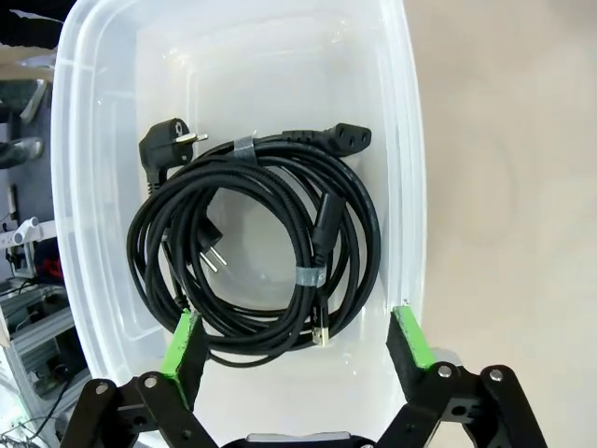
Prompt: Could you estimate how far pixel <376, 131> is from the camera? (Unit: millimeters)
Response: 239 mm

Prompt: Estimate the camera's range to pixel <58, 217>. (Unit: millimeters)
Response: 176 mm

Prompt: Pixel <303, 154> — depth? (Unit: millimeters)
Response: 210 mm

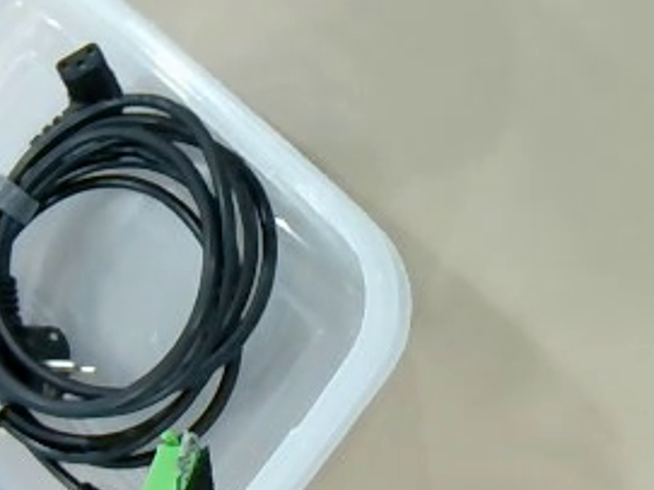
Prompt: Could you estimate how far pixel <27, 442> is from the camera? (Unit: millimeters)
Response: 383 mm

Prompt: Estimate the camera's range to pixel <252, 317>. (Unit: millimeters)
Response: 352 mm

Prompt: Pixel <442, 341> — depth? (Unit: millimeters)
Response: 374 mm

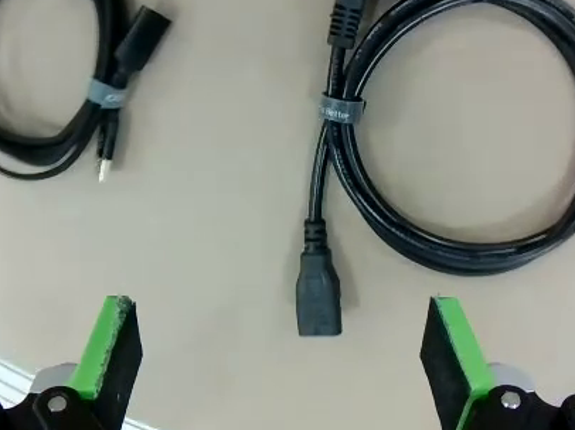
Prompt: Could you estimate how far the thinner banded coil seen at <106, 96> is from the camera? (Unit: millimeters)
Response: 245 mm

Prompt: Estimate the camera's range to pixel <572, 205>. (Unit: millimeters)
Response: 237 mm

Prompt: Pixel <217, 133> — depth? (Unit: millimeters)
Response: 261 mm

